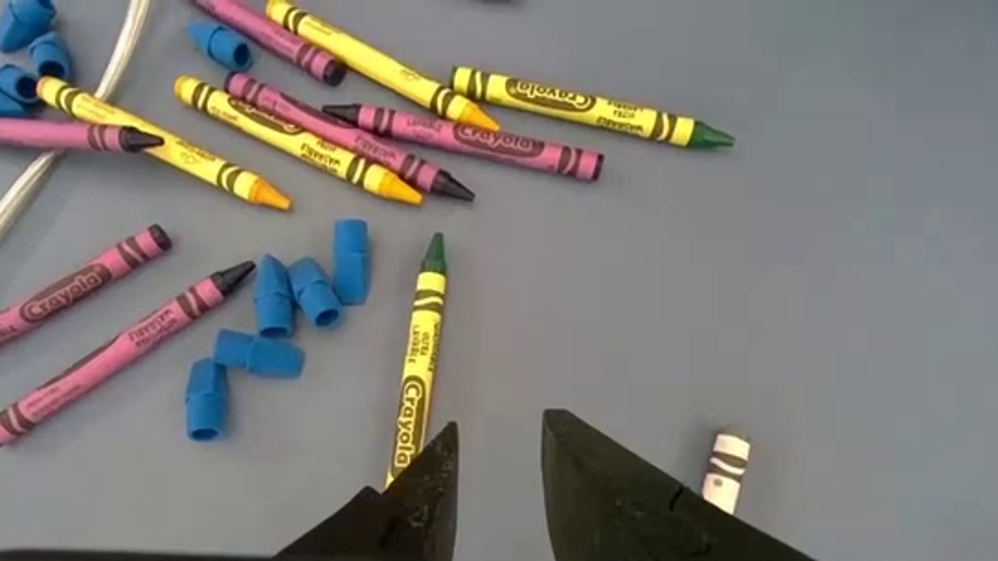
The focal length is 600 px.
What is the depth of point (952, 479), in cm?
16.2
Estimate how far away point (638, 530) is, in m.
0.064
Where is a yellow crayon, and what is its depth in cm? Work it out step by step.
Location: (177, 153)
Opposite edges: (39, 84), (290, 207)
Span in pixels = sqrt((290 - 39)^2 + (207 - 84)^2) = 280 px
Physical span ≈ 9.2 cm
Depth = focal length * physical span / span in pixels = 600 * 9.2 / 280 = 19.7 cm
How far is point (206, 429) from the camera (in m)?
0.170
